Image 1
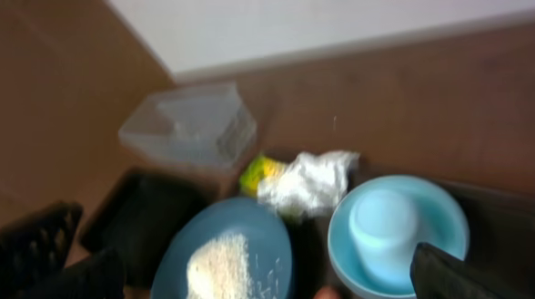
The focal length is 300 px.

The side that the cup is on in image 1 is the right.
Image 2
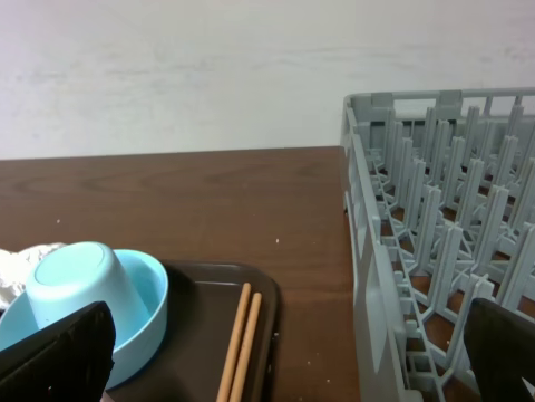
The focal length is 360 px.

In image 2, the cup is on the left.
